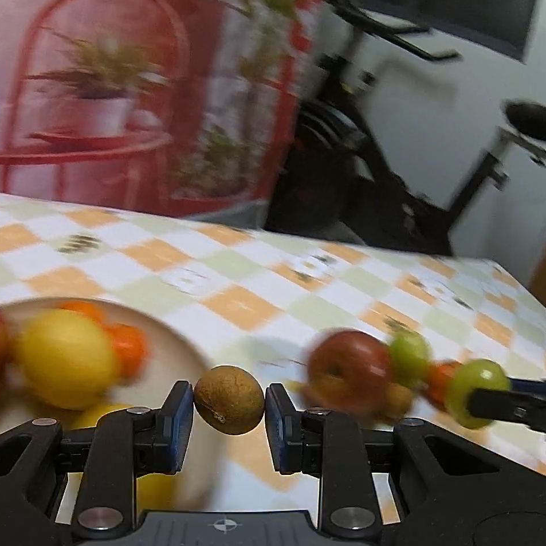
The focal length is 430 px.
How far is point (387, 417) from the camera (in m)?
0.293
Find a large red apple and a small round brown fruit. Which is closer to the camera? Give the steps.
Large red apple: at (350, 365), depth ≈ 26.5 cm
Small round brown fruit: at (227, 393), depth ≈ 14.3 cm
Comparison: 14.3 < 26.5
Answer: small round brown fruit
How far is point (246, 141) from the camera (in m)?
1.200
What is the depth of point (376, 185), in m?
1.297
